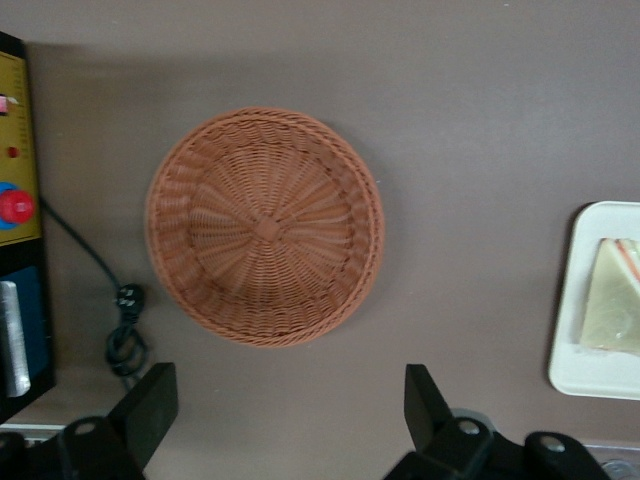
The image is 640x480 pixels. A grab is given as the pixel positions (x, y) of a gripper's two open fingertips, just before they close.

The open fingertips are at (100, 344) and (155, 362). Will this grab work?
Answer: Yes

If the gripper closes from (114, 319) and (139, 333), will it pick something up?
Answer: Yes

